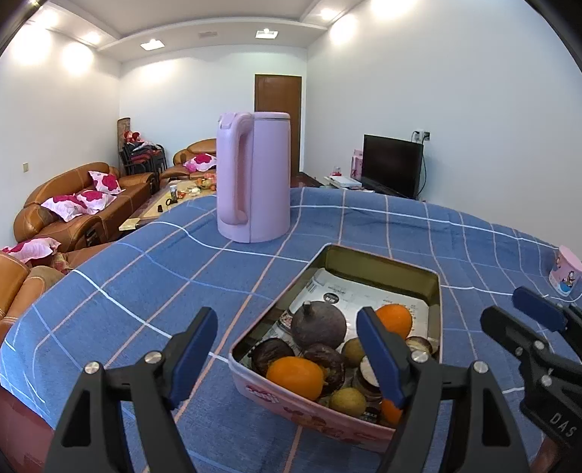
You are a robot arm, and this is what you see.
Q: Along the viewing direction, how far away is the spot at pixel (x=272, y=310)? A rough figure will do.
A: 0.2 m.
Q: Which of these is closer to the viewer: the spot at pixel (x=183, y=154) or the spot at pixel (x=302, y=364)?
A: The spot at pixel (x=302, y=364).
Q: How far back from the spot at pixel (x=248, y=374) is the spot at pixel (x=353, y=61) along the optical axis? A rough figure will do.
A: 2.0 m.
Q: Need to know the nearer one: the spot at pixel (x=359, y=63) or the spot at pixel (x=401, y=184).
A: The spot at pixel (x=401, y=184).
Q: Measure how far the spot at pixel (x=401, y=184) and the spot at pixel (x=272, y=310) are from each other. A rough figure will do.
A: 1.8 m.
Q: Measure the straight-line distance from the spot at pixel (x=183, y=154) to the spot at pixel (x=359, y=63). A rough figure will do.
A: 2.9 m.
